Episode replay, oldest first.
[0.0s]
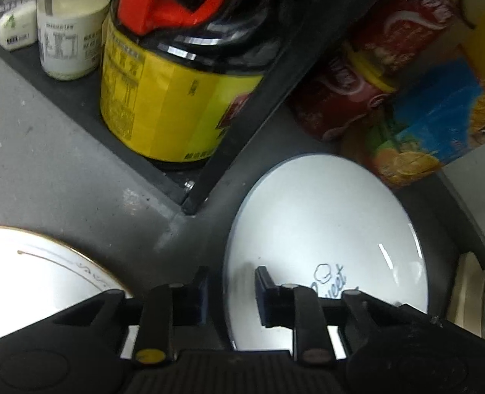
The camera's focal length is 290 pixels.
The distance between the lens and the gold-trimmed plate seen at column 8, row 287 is 4in.
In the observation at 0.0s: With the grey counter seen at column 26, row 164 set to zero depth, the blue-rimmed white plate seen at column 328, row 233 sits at 3in.
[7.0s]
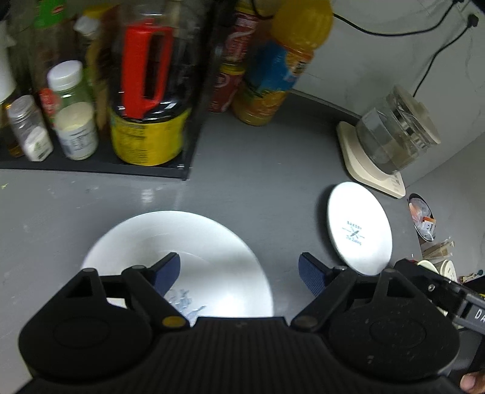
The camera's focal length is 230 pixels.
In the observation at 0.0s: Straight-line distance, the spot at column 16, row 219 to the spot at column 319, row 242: 9in.
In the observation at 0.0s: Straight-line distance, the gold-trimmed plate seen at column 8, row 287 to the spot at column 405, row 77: 12in.
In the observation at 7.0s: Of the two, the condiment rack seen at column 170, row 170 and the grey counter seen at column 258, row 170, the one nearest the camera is the condiment rack.
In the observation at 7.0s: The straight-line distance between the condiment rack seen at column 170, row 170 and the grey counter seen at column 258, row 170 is 5in.
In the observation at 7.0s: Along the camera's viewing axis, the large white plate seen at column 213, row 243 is 10in out.
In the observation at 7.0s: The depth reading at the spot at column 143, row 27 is 5in.
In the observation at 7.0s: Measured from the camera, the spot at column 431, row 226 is 27in away.
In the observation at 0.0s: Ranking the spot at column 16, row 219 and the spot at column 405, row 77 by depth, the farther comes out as the spot at column 405, row 77.
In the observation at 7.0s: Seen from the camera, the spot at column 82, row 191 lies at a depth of 9in.
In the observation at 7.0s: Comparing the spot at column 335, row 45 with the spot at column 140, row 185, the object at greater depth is the spot at column 335, row 45.
